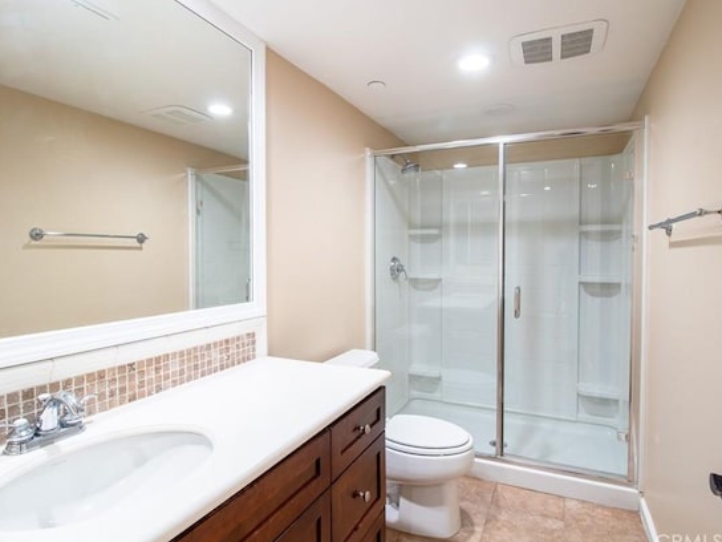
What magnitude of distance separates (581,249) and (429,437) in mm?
1919

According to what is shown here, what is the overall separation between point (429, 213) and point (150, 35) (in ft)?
7.77

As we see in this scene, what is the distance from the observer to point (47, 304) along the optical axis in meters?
1.12

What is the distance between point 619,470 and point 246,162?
2601 mm

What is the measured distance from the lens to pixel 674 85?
1.53m

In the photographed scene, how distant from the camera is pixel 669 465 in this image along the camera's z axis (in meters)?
1.54

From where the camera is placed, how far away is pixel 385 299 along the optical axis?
2937 mm

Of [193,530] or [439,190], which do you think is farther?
[439,190]

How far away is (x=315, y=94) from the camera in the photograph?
212 cm

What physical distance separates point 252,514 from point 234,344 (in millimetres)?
827

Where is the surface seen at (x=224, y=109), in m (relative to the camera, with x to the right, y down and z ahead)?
(-0.56, -0.67, 1.67)

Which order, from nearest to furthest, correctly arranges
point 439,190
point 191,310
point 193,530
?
point 193,530 → point 191,310 → point 439,190

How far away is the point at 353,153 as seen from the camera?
2.53 m

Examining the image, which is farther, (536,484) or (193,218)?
(536,484)

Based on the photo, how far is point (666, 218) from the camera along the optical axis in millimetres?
1605

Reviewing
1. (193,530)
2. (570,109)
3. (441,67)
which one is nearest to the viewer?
(193,530)

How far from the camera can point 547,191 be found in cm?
300

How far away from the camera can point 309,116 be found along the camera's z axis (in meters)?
2.08

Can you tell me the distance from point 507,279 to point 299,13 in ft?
7.39

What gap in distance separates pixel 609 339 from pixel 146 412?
295cm

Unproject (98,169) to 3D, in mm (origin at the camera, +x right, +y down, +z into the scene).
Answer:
(-808, -314, 1267)

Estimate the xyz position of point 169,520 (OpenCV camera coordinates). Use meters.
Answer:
(-0.32, 0.42, 0.69)
